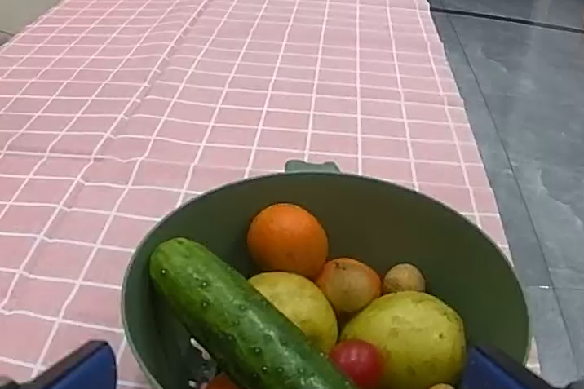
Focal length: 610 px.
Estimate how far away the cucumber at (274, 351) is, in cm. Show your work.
Real size ≈ 3.6 cm
Opposite edges: (240, 387), (297, 328)
Apparent size = sqrt((297 - 240)^2 + (387 - 328)^2) = 82 px
Distance from the camera = focal length * real size / apparent size = 610 * 3.6 / 82 = 26.8 cm
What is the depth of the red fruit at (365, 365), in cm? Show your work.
Real size ≈ 2.5 cm
Opposite edges: (342, 342), (379, 380)
Apparent size = sqrt((379 - 342)^2 + (380 - 342)^2) = 53 px
Distance from the camera = focal length * real size / apparent size = 610 * 2.5 / 53 = 28.8 cm
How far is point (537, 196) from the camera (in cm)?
124.9
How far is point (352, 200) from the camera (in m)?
0.367
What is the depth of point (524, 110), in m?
1.593
